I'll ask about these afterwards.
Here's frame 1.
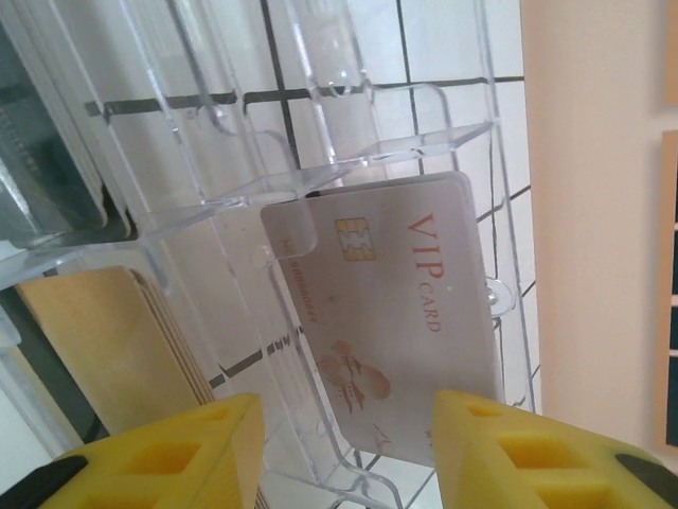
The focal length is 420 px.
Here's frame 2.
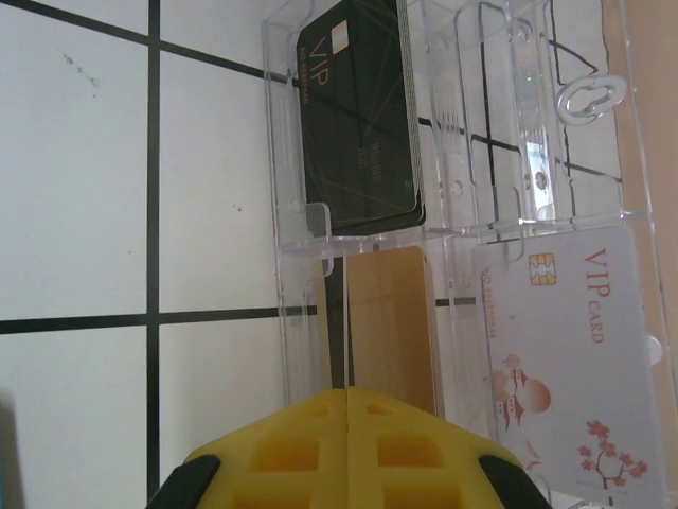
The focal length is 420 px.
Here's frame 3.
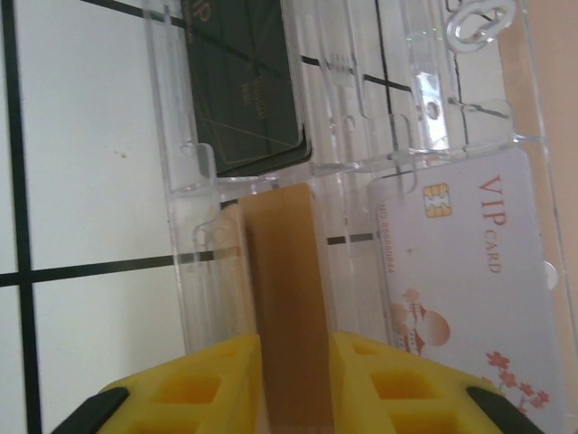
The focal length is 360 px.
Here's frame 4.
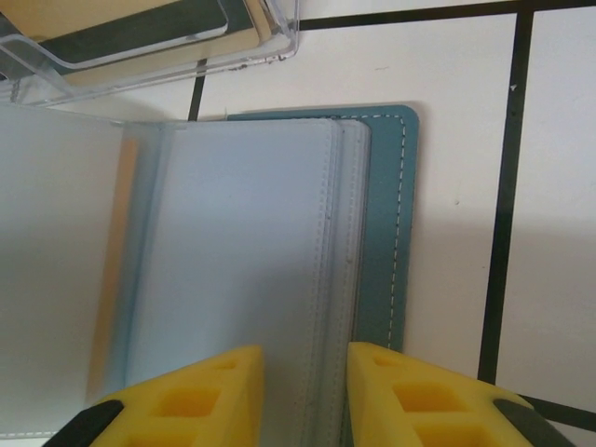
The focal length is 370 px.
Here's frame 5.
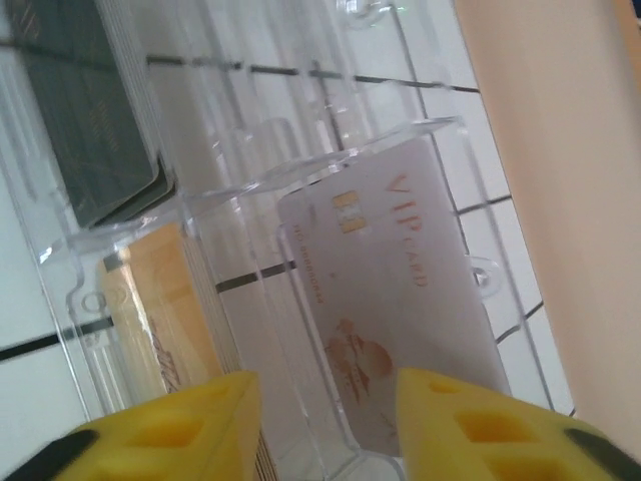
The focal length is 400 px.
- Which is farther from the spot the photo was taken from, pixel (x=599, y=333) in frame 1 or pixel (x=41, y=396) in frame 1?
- In terms of distance to the camera, between pixel (x=599, y=333) in frame 1 and pixel (x=41, y=396) in frame 1 the larger belongs to pixel (x=599, y=333) in frame 1.
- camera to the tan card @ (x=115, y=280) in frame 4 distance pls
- Seen from the camera, the tan card @ (x=115, y=280) in frame 4 lies at a depth of 11.3 cm.
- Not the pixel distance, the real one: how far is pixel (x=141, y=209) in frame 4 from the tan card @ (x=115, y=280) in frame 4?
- Going straight from pixel (x=141, y=209) in frame 4 to the tan card @ (x=115, y=280) in frame 4 covers 2.3 cm.
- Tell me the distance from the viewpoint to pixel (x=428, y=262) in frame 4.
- Along the camera's viewing axis, pixel (x=428, y=262) in frame 4 is 9.5 cm out.
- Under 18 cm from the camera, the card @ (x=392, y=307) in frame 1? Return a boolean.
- True
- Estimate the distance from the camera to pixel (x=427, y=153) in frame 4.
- The photo places pixel (x=427, y=153) in frame 4 at a depth of 9.9 cm.
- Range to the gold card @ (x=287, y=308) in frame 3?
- From where the picture was taken, the gold card @ (x=287, y=308) in frame 3 is about 11.9 cm away.
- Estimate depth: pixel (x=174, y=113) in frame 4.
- The camera is separated from pixel (x=174, y=113) in frame 4 by 13.2 cm.
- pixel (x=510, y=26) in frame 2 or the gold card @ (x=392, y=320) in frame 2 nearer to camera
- Weighing pixel (x=510, y=26) in frame 2 against the gold card @ (x=392, y=320) in frame 2 for camera distance, the nearer is the gold card @ (x=392, y=320) in frame 2.
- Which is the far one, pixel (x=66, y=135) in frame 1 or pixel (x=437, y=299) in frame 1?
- Looking at pixel (x=66, y=135) in frame 1 and pixel (x=437, y=299) in frame 1, the one further back is pixel (x=437, y=299) in frame 1.
